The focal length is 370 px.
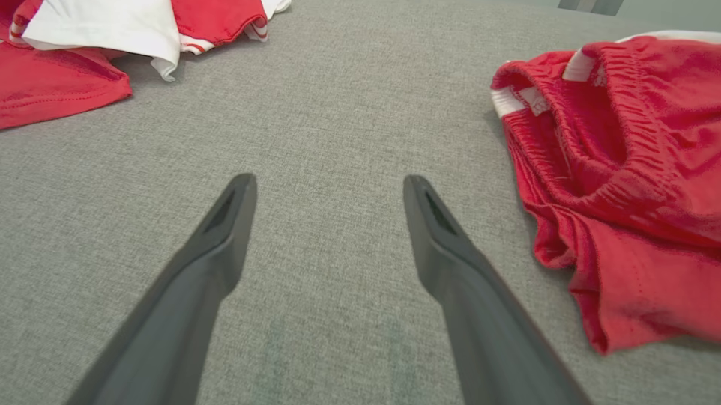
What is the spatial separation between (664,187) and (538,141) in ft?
0.197

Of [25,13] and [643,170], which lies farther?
[25,13]

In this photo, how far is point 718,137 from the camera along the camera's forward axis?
163 millimetres

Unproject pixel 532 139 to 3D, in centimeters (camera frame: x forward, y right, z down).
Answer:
(19.9, 9.0, -3.4)

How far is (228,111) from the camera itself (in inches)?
8.76

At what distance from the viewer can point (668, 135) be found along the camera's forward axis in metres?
0.165

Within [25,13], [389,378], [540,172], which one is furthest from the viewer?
[25,13]

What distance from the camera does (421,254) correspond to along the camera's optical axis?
9.0 cm

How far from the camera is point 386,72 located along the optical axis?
0.839ft

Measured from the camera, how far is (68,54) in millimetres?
224

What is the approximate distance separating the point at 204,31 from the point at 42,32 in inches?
4.30

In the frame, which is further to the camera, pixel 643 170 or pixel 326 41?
pixel 326 41

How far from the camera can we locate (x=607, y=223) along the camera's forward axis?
164 mm

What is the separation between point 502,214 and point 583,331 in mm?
58

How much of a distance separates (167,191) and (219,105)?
0.235 feet

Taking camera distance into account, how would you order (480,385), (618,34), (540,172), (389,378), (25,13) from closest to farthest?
1. (480,385)
2. (389,378)
3. (540,172)
4. (25,13)
5. (618,34)

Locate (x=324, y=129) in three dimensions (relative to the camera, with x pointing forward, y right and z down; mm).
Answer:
(217, -21, -44)

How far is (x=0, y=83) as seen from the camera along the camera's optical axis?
0.206 meters

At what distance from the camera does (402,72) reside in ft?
0.841

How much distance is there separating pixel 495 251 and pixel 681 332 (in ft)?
0.239

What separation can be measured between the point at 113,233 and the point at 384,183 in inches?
5.50

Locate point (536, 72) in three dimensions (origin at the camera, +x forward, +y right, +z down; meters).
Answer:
(0.194, 0.091, -0.068)

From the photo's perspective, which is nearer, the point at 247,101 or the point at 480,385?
the point at 480,385
